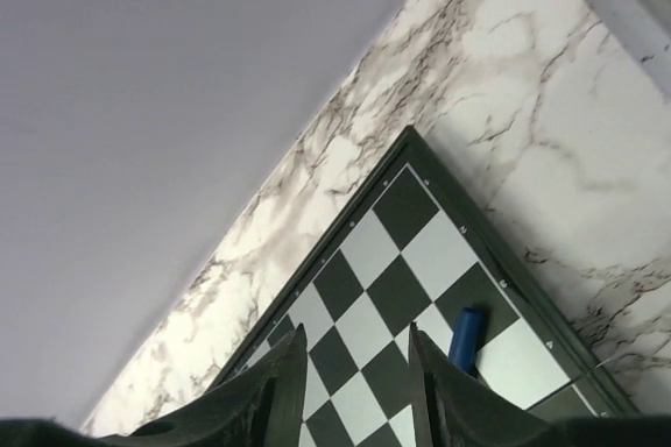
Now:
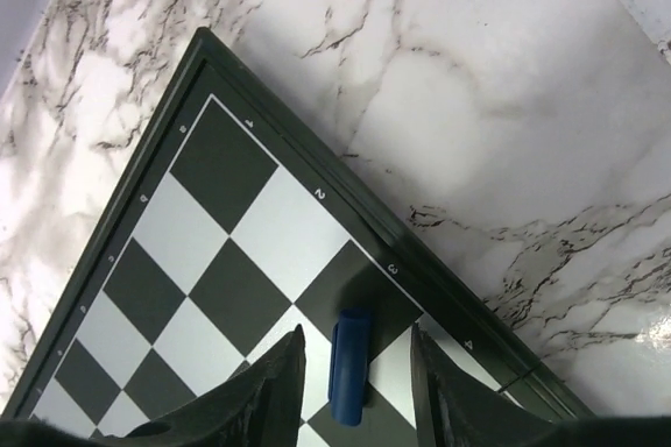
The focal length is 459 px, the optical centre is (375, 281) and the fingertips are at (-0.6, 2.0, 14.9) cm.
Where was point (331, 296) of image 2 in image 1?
[458, 300]
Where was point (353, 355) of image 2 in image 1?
[466, 344]
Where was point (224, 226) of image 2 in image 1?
[398, 246]
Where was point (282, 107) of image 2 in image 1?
[449, 174]
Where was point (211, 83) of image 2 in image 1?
[408, 157]
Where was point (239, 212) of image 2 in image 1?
[409, 238]
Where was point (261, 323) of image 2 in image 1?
[409, 314]
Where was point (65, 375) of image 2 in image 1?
[273, 339]
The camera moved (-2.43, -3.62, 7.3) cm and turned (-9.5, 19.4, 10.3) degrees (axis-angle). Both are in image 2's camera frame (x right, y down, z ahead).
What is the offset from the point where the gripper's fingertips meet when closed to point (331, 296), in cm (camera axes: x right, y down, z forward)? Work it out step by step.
In image 1: (458, 300)
Lens distortion: small
With the camera's turn undone = (458, 300) rotated by (9.5, -19.4, -10.3) degrees = (297, 222)
Parallax in y = 222 - 296 = -74 px
Pixels from centre = 222 - 281 = -59 px
Depth = (focal length * move down - pixels from centre * move ahead) / parallax = (459 * (-3.62) - (-59) * 7.3) / (-74) = (-1661.58 - (-430.7)) / (-74) = -1230.88 / (-74) = 16.6 cm
Right of the camera = (x - centre x) * depth / focal length = (331 - 375) * 16.6 / 459 = -1.6 cm
Down from the camera = (y - centre y) * depth / focal length = (296 - 281) * 16.6 / 459 = 0.5 cm
From the fingertips = (right, down, depth) - fingertips = (-1.6, 0.5, 16.6) - (-0.6, 2.0, 14.9) = (-1.0, -1.5, 1.7) cm
Between the fingers? no
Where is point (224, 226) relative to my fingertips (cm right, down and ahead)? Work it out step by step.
In image 1: (398, 246)
Lens distortion: small
With the camera's turn undone = (398, 246) rotated by (9.5, -19.4, -10.3) degrees = (223, 175)
Parallax in y = 175 - 226 = -51 px
Pixels from centre = 175 - 281 = -106 px
Depth = (focal length * move down - pixels from centre * move ahead) / parallax = (459 * (-3.62) - (-106) * 7.3) / (-51) = (-1661.58 - (-773.8)) / (-51) = -887.78 / (-51) = 17.4 cm
Right of the camera = (x - centre x) * depth / focal length = (224 - 375) * 17.4 / 459 = -5.7 cm
Down from the camera = (y - centre y) * depth / focal length = (226 - 281) * 17.4 / 459 = -2.1 cm
From the fingertips = (right, down, depth) - fingertips = (-5.7, -2.1, 17.4) - (-0.6, 2.0, 14.9) = (-5.1, -4.1, 2.5) cm
Between the fingers? no
